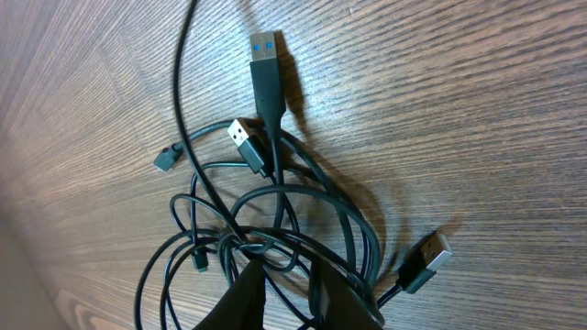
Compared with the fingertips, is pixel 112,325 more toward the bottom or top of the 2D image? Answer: Pixel 112,325 is nearer the bottom of the 2D image than the fingertips.
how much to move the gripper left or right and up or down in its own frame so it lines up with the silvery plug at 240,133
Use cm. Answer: To center the silvery plug at 240,133 on the tool axis, the gripper moves 2.6 cm to the left and 2.2 cm up.
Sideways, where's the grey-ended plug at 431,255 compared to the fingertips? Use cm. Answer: My estimate is 6.2 cm to the right.
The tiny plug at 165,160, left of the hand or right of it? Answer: Should be left.
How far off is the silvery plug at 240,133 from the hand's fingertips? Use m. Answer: Estimated at 0.082 m.
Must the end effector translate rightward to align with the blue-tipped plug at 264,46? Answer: No
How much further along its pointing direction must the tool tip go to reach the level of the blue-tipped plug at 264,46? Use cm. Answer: 7.7 cm along the approach axis.
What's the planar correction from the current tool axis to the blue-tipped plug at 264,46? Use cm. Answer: Shift 1.3 cm to the left and 6.4 cm up.
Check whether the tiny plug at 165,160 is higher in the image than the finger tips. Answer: Yes.
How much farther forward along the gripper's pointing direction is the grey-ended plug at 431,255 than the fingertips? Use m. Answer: Around 0.031 m forward.
